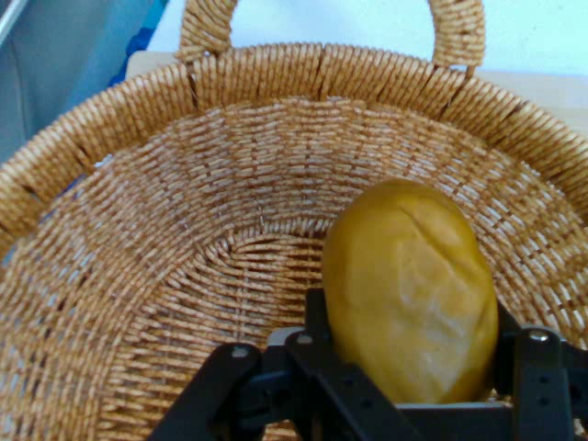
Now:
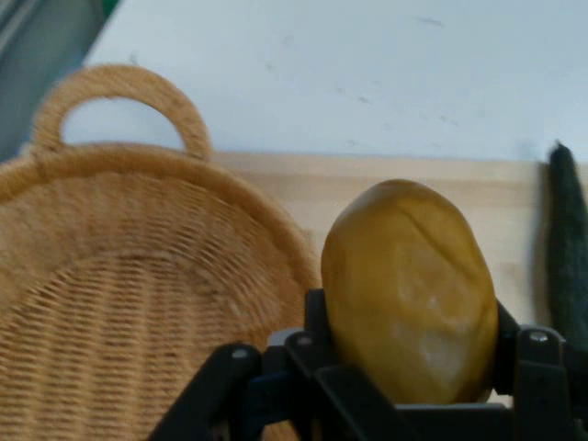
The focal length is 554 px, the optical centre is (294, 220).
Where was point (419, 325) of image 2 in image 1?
moved
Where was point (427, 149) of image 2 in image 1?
out of view
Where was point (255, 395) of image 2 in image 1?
moved
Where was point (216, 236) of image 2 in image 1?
hidden
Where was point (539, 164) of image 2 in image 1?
out of view
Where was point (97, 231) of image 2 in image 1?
[259, 191]
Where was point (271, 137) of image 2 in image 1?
hidden
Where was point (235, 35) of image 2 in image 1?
out of view
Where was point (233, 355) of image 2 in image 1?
on the gripper
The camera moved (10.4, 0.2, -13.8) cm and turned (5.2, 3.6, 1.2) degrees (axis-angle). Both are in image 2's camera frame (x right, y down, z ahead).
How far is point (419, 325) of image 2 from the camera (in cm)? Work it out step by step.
In image 1: it moved, so can't triangulate
Estimated depth ≈ 14.0 cm
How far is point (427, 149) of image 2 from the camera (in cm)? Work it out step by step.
In image 1: out of view, so can't triangulate
Estimated depth ≈ 47.9 cm
